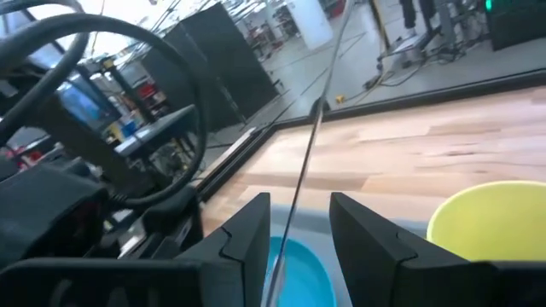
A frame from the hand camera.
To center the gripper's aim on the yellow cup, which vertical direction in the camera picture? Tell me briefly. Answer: Direction: down.
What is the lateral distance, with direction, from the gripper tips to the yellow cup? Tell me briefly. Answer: Something like 0.132m right.
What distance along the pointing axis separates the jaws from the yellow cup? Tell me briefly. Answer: It's 0.060m.
